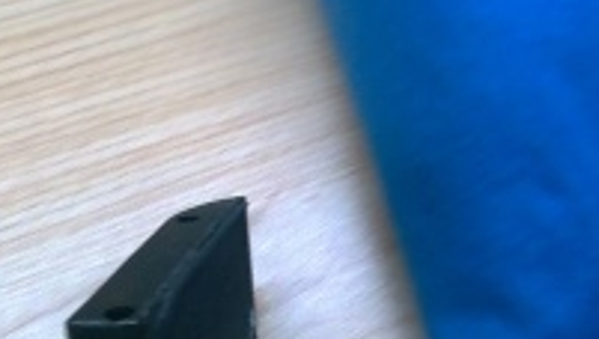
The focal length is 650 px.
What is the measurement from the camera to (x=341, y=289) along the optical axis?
0.110 m

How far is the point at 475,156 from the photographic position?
9.0 centimetres

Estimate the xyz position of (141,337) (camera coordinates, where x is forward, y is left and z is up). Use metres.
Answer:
(0.066, 0.015, -0.017)

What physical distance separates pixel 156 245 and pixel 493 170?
0.046 m

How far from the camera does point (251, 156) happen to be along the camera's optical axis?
4.92 inches

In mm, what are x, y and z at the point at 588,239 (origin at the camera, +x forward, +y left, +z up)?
(88, -42, -10)

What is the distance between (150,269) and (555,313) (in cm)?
5.2

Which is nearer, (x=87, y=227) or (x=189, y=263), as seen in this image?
(x=189, y=263)

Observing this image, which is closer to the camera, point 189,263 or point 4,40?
point 189,263

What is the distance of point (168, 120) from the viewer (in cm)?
13.0

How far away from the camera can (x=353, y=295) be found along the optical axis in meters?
0.109

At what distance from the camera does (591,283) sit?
0.087 meters

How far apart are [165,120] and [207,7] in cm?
3.0

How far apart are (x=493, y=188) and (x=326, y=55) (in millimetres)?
59

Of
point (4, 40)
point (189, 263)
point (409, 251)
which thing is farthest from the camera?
point (4, 40)

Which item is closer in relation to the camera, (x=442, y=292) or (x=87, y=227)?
(x=442, y=292)

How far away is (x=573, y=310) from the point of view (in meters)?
0.083

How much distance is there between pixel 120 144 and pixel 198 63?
0.023 m

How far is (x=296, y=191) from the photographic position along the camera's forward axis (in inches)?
4.74

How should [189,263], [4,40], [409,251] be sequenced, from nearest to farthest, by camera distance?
[189,263]
[409,251]
[4,40]

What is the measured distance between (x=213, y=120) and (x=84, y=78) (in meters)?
0.027

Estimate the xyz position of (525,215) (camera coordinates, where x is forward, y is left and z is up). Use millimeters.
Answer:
(89, -33, -7)

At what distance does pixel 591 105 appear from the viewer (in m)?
0.093
